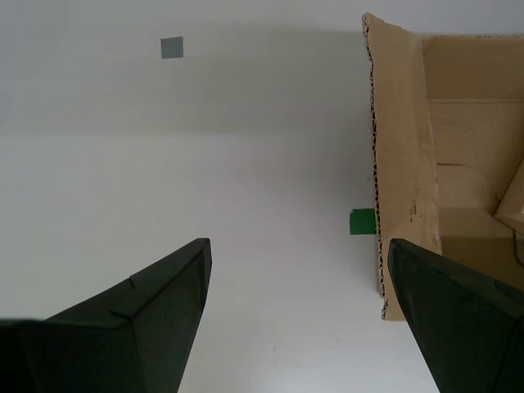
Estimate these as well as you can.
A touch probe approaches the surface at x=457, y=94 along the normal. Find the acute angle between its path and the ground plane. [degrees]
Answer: 1
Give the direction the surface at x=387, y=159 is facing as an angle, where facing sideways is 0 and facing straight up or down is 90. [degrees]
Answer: 47
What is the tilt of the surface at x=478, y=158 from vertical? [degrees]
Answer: 89
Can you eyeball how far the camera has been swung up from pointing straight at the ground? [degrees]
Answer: 7
